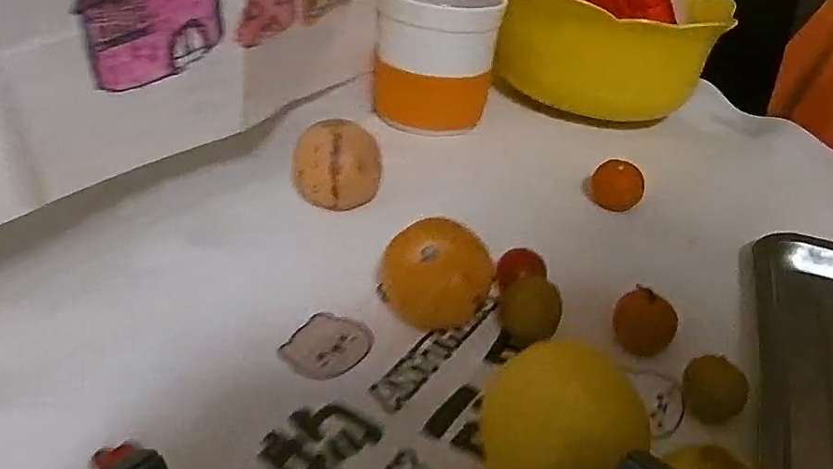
Taking the tan round fruit at column 336, row 156 as the fixed target, in which direction, right or left, must the small red fruit at column 517, row 262 travel within the frame?
A. left B. right
Answer: A.
is the small red fruit at column 517, row 262 farther from the camera than the big round yellow fruit at column 559, row 418 or closer? choose one please
A. farther B. closer
Answer: A.
Would you say the big round yellow fruit at column 559, row 418 is closer to the viewer than the tan round fruit at column 336, row 156, or farther from the viewer?
A. farther B. closer
Answer: B.
To get to the yellow bowl at column 580, row 60, which way along the depth axis does the big round yellow fruit at column 559, row 418 move, closer to the camera or farther from it?
A. closer B. farther
Answer: B.
